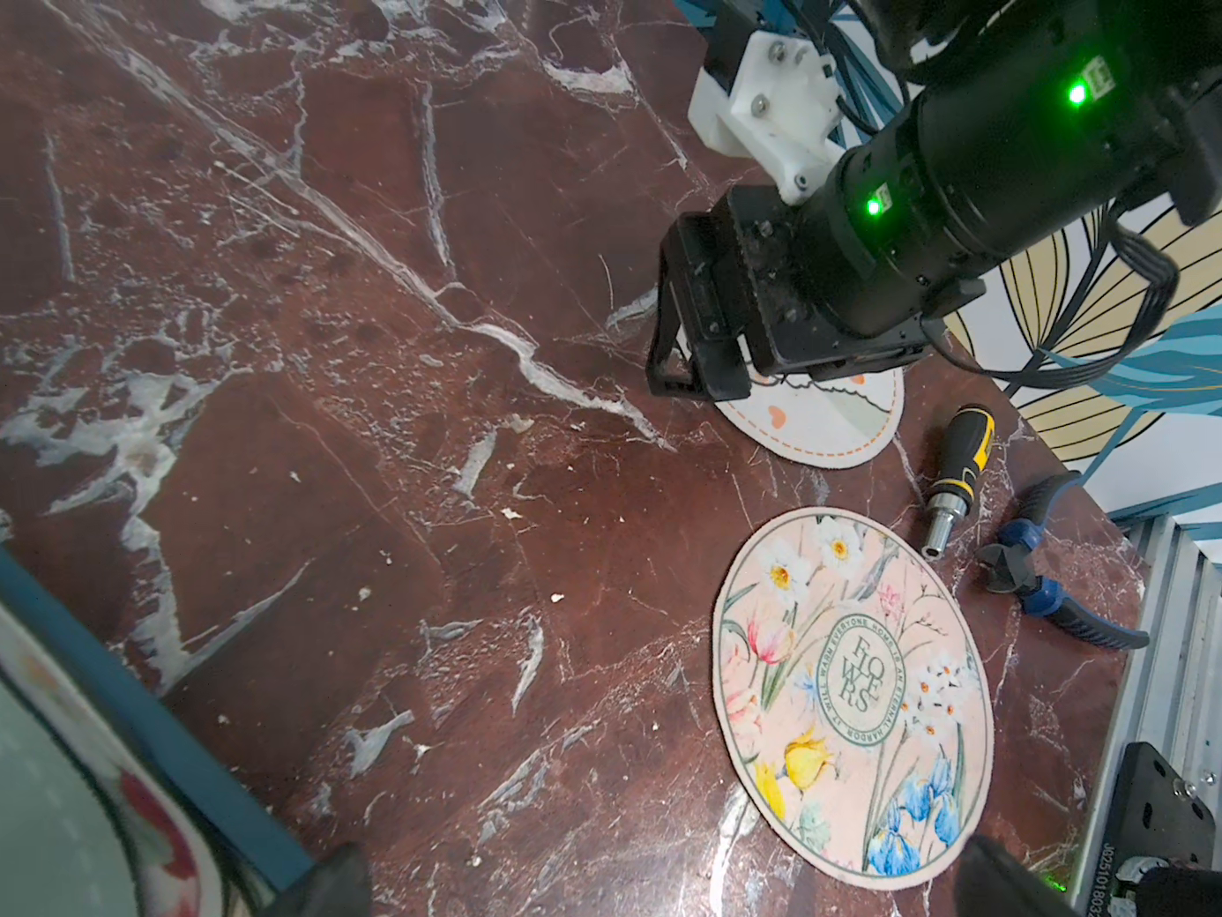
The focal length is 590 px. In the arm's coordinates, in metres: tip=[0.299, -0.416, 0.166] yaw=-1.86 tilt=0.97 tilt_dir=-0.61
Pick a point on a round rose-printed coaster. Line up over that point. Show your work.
Round rose-printed coaster: pixel (853, 711)
Going straight down, the gripper lands at: (490, 835)
Error right in the picture ≈ 0.174 m
Error up in the picture ≈ 0.052 m
Picture right, in the arm's axes = (cos(yaw), sin(yaw)) = (cos(-1.86), sin(-1.86)) = (-0.285, -0.958)
Picture up, in the arm's axes = (-sin(yaw), cos(yaw)) = (0.958, -0.285)
Move = error right · picture right + error up · picture up = 0.174 · (-0.285, -0.958) + 0.052 · (0.958, -0.285) = (0.000, -0.182) m
Goal = tip + move = (0.299, -0.416) + (0.000, -0.182) = (0.299, -0.598) m
Length of the move = √(0.000² + (-0.182)²) = 0.182 m
Lined up already (within 0.02 m)? 0.182 ≥ 0.02, so no
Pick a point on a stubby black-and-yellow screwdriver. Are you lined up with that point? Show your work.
Stubby black-and-yellow screwdriver: pixel (965, 446)
Going straight down, the gripper lands at: (490, 835)
Error right in the picture ≈ 0.266 m
Error up in the picture ≈ 0.206 m
Picture right, in the arm's axes = (cos(yaw), sin(yaw)) = (cos(-1.86), sin(-1.86)) = (-0.285, -0.958)
Picture up, in the arm's axes = (-sin(yaw), cos(yaw)) = (0.958, -0.285)
Move = error right · picture right + error up · picture up = 0.266 · (-0.285, -0.958) + 0.206 · (0.958, -0.285) = (0.122, -0.314) m
Goal = tip + move = (0.299, -0.416) + (0.122, -0.314) = (0.421, -0.730) m
Length of the move = √(0.122² + (-0.314)²) = 0.337 m
Lined up (within 0.02 m)? 0.337 ≥ 0.02, so no
